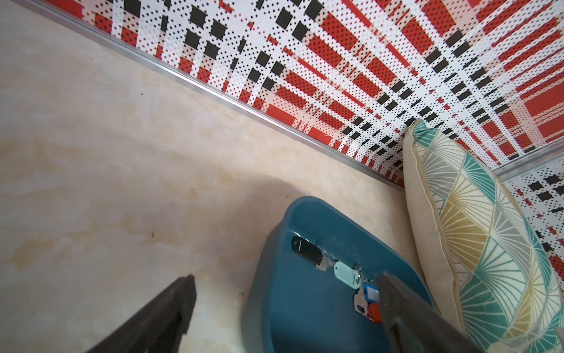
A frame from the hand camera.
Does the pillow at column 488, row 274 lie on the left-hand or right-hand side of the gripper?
Right
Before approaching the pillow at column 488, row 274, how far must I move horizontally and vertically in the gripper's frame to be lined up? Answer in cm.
Right: 30.2 cm; down: 16.7 cm
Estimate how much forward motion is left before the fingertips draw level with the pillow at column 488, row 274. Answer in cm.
13.6 cm
